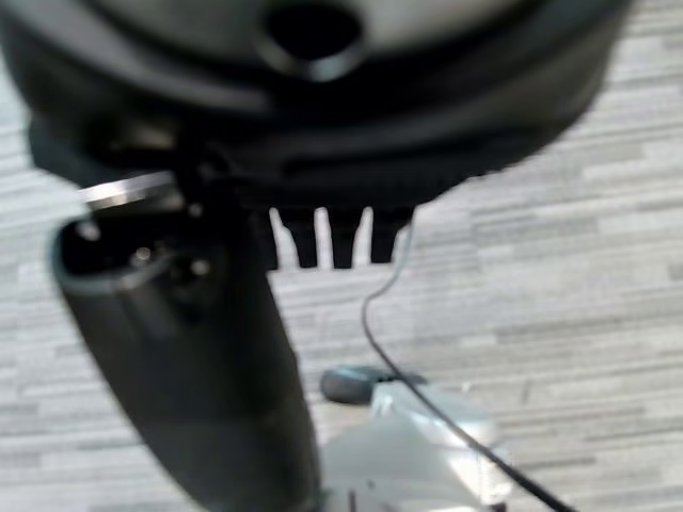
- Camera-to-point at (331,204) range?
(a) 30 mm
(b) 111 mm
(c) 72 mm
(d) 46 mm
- c
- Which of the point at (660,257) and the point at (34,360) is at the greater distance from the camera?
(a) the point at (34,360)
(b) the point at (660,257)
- a
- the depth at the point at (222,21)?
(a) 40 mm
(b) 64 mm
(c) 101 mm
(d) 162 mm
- a
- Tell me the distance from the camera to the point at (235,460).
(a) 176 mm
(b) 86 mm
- b
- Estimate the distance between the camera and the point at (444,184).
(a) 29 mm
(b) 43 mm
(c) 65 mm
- c
